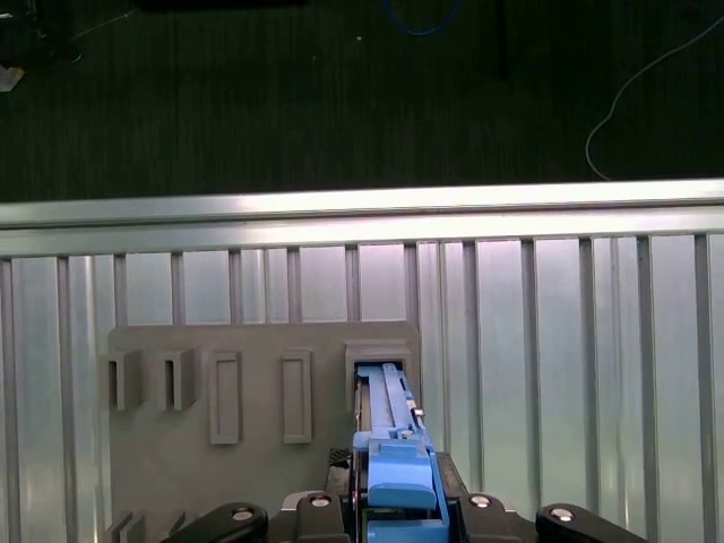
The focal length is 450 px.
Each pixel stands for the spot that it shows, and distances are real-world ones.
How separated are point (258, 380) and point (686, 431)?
11.56 inches

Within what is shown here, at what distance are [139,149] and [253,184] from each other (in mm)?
303

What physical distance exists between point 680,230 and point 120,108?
1224 millimetres

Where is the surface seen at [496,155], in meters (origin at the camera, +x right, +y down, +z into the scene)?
(0.335, -0.305, 1.120)

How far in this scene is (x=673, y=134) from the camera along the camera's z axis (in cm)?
113.0

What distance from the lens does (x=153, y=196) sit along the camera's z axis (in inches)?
43.85

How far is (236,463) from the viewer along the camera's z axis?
0.293m

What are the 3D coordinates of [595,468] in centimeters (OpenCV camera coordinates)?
(16.0, 13.2, 30.4)

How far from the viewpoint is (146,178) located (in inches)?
43.83

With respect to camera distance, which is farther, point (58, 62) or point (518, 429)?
point (58, 62)

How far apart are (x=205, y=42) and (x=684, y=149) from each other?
49.17 inches

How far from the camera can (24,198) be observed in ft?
3.679

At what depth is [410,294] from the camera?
30.4 centimetres

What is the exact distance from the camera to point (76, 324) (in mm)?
303

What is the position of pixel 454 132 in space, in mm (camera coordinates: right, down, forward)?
(229, -361, 1119)

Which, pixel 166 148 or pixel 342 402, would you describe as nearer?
pixel 342 402

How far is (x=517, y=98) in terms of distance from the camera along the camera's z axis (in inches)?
44.24

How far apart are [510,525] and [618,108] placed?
129.3cm

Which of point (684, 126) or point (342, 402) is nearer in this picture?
point (342, 402)

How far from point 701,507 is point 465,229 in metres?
0.251

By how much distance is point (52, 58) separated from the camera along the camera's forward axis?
3.658ft
